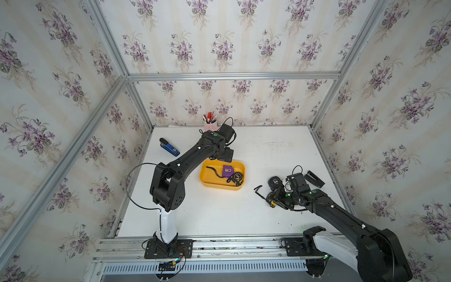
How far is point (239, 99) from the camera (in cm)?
112.1
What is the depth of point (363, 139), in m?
0.856
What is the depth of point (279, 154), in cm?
108.8
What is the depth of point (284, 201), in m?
0.756
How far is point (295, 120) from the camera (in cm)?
126.3
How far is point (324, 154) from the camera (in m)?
1.135
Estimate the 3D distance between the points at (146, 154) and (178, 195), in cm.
68.6
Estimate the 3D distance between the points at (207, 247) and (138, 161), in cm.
68.3
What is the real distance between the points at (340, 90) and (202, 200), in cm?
101.3
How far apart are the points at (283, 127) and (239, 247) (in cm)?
84.0
